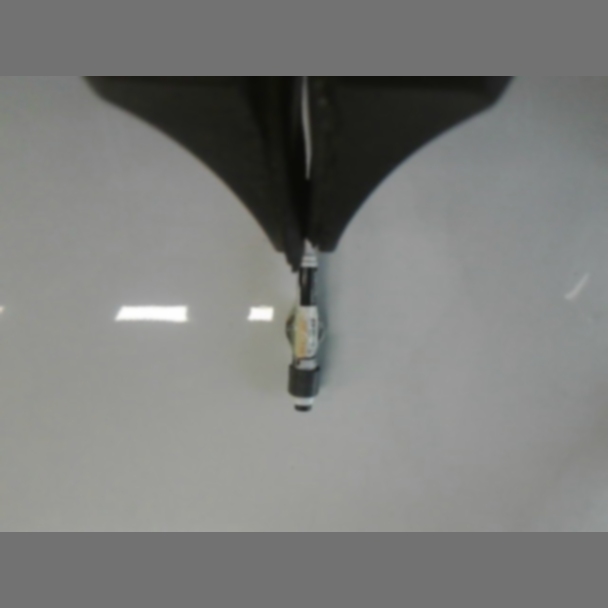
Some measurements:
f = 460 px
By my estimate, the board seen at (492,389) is 37.0cm from the camera.
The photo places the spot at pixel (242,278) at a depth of 36.0cm.
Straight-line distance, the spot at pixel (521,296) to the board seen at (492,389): 7.5cm.
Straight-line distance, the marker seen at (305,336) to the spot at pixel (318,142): 27.3cm.
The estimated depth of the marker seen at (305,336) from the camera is 34.2cm.
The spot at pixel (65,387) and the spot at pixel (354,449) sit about 23.5cm from each other.
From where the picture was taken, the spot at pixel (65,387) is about 37.0cm away.
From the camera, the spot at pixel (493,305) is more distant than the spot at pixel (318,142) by 29.1cm.
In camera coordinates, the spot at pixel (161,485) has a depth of 38.0cm.
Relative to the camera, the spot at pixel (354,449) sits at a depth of 37.7cm.
